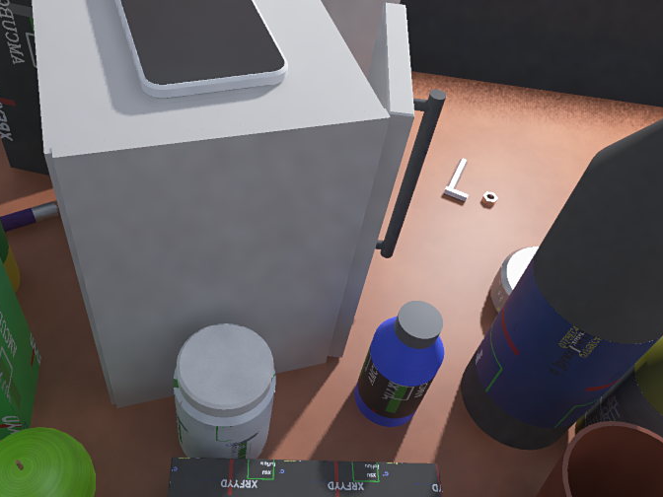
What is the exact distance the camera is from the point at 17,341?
42.7 cm

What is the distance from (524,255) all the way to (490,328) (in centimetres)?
12.7

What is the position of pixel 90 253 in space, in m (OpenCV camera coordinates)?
(-0.129, 0.003, 0.338)

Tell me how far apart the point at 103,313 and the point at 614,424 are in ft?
1.047

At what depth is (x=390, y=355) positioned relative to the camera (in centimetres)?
43.8

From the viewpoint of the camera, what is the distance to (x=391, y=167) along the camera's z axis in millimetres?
366

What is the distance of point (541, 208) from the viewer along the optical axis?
0.678 metres

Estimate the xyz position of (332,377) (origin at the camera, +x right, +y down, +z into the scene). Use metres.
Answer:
(0.001, 0.103, 0.517)

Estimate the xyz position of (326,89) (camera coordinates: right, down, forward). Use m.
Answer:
(-0.003, -0.085, 0.342)

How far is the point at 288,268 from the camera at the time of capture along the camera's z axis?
40.7 cm

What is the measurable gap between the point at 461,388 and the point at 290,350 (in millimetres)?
145

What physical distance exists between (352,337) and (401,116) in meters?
0.251

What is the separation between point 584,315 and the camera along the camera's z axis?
378 millimetres

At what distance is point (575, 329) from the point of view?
1.274ft

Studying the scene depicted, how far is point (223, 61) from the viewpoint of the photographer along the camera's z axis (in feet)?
1.090

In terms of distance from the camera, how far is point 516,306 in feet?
1.416

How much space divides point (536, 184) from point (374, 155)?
399 mm
